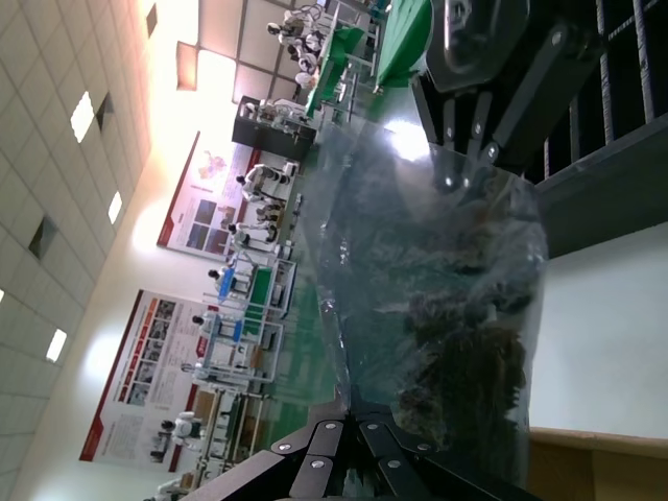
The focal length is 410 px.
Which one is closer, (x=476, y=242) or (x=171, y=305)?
(x=476, y=242)

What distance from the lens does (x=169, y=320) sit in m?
7.187

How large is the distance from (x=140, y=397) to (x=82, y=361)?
3.787 ft

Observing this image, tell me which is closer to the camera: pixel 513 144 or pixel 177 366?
pixel 513 144

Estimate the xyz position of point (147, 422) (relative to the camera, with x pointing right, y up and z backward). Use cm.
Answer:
(-302.0, -285.7, -668.5)

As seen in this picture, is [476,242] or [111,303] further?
[111,303]

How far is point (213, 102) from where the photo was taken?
852.8cm

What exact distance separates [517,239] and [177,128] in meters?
9.080

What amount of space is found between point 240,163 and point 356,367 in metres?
8.573

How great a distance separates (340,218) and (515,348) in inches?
4.23

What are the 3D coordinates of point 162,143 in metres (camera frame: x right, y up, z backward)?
(-3.413, 2.124, -8.240)

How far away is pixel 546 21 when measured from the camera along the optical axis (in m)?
0.194

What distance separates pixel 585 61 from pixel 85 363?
811.3 cm

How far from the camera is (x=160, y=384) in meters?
6.806

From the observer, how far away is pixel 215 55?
315.39 inches

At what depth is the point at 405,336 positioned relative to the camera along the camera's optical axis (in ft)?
0.625

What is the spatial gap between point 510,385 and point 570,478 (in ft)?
0.941

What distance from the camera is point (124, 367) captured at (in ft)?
22.485

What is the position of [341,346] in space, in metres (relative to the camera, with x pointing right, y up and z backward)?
(0.005, -0.044, -0.183)

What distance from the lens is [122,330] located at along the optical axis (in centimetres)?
707.3

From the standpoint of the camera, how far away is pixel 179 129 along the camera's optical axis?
834.2 cm
